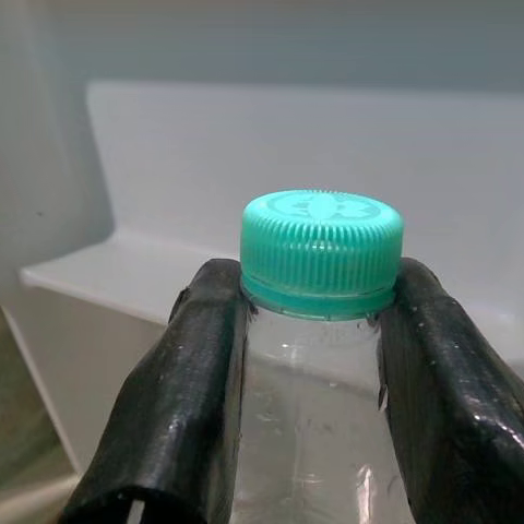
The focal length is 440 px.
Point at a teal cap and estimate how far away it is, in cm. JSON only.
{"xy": [321, 251], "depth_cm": 7.1}
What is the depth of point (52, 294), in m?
0.326
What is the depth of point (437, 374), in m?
0.062
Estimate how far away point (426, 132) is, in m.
0.208
